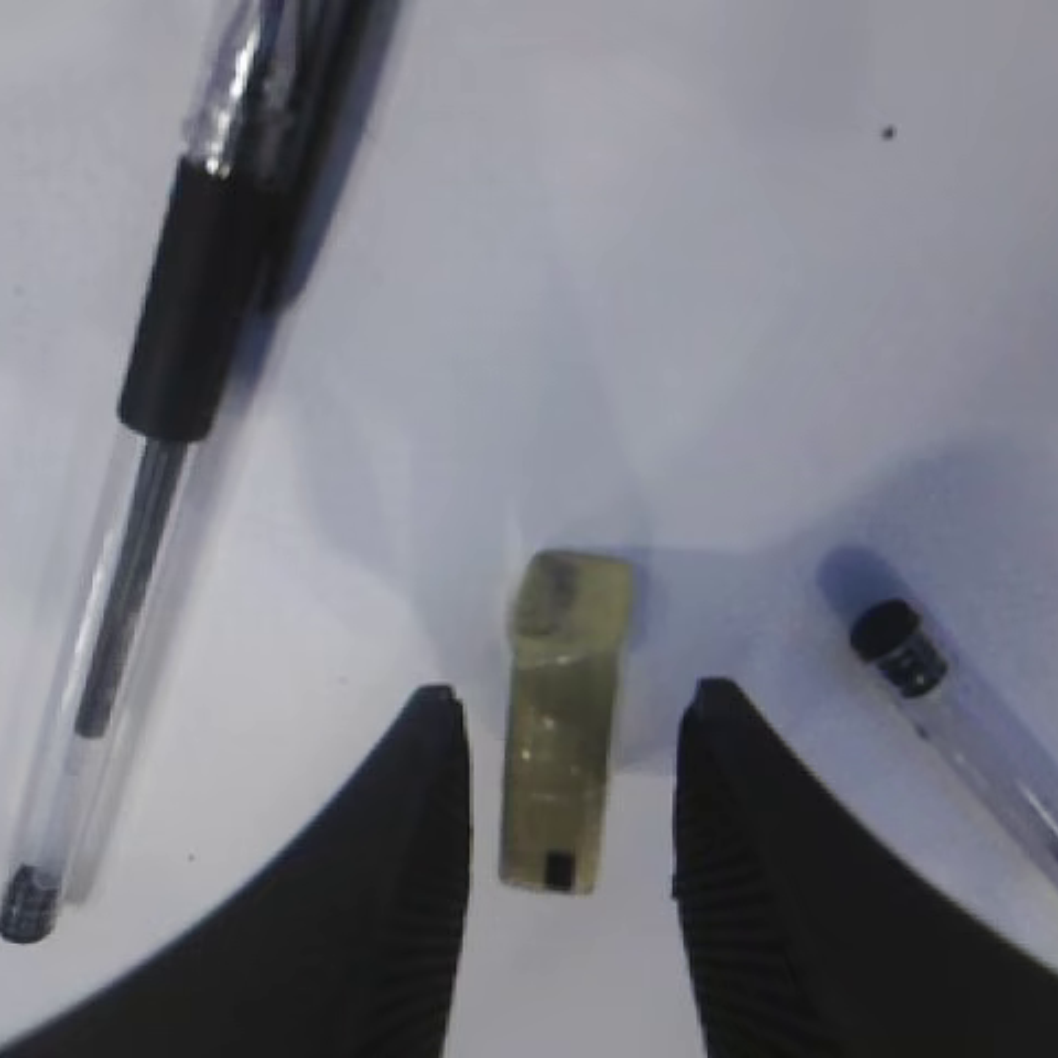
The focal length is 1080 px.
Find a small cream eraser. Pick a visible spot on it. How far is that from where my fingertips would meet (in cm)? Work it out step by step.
Where the fingertips would meet: pixel (564, 714), depth ≈ 12.1 cm
Small cream eraser: pixel (567, 728), depth ≈ 11.5 cm
Ahead = object depth − fingertip depth = 11.5 − 12.1 = -0.6 cm
Right of the fingertips ≈ 0.0 cm
Down from the fingertips ≈ 0.0 cm
Total distance = √(ahead² + right² + down²) = √((-0.6)² + 0.0² + 0.0²) = 0.6 cm
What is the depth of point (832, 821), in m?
0.087
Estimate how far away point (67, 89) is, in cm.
11.4
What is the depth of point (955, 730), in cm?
13.1
